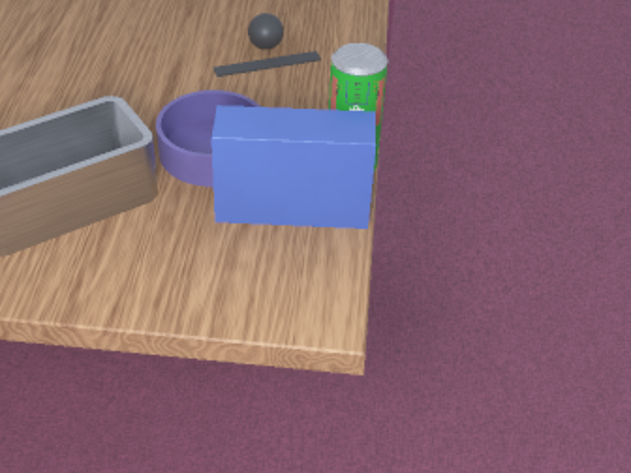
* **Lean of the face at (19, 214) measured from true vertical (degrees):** 0 degrees
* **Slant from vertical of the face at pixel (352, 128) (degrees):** 90 degrees
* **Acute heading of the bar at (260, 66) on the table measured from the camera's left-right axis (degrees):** 18 degrees
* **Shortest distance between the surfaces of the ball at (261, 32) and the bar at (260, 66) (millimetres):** 13 mm
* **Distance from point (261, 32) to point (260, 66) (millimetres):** 40 mm
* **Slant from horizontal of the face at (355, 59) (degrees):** 1 degree
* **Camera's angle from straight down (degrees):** 47 degrees
